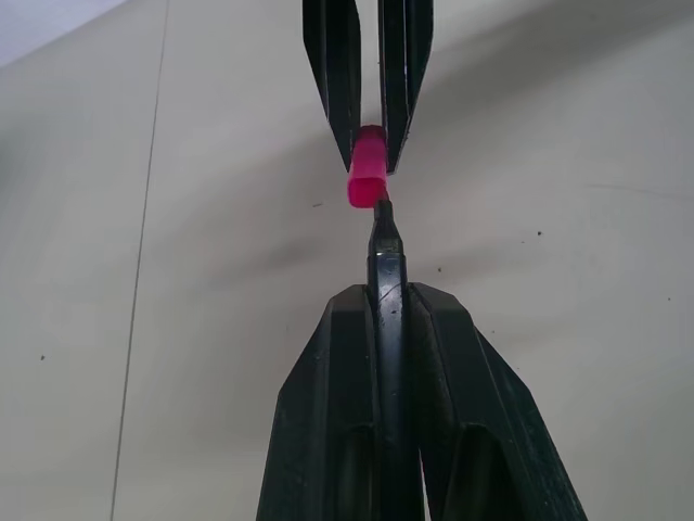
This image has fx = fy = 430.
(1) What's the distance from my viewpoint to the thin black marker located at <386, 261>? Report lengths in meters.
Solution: I'd say 0.092 meters.
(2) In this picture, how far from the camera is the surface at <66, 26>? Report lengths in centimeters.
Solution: Depth: 52.1 centimeters.
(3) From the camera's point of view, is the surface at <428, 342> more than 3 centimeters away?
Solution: Yes.
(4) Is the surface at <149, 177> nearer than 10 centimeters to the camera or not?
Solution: No.
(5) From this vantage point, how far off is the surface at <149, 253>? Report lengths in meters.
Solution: It's roughly 0.273 meters from the lens.
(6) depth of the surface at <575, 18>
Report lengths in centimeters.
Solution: Roughly 22.8 centimeters.
